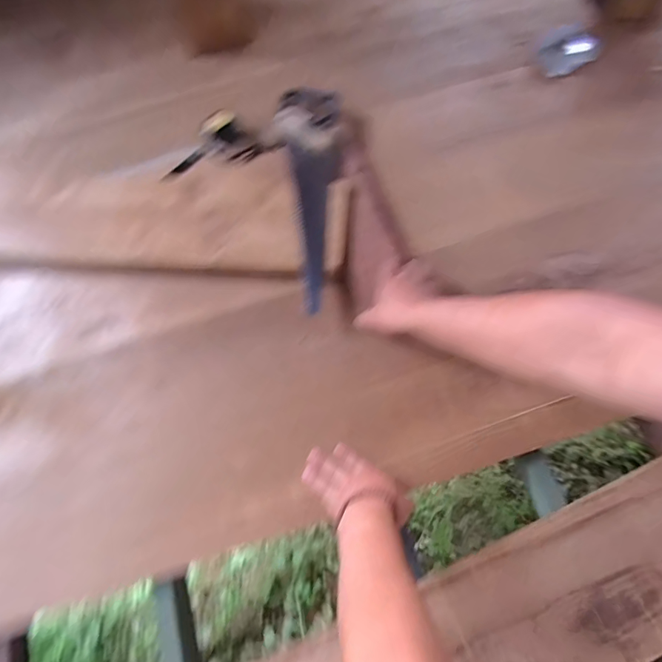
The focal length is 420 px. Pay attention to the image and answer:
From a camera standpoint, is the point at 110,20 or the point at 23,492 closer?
the point at 23,492

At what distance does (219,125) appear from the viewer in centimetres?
75.5

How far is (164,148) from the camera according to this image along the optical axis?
83.5 centimetres

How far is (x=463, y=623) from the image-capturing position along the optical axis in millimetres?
497

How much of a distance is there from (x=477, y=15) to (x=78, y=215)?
36.42 inches

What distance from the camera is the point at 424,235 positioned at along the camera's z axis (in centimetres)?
70.1

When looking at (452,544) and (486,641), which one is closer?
(486,641)

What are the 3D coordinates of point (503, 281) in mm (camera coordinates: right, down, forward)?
(280, -80, 673)

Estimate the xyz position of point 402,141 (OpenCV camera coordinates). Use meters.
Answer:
(0.127, -0.337, 0.737)

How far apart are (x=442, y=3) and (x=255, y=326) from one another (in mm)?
865

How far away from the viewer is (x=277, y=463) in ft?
1.989

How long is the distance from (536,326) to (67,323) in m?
0.675

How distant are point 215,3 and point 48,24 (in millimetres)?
318

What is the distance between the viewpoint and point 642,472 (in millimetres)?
545

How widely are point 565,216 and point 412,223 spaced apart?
0.258 meters

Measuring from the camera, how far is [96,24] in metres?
0.789

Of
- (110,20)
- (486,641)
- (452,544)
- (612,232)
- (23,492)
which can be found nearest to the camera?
(486,641)

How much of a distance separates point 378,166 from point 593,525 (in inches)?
24.61

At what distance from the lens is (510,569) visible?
512mm

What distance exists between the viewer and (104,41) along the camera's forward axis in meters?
0.811

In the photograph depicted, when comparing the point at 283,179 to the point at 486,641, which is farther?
the point at 283,179

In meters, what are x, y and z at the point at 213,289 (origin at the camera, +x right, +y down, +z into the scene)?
(-0.188, -0.067, 0.667)

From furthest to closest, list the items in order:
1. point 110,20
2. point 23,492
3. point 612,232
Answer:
1. point 110,20
2. point 612,232
3. point 23,492
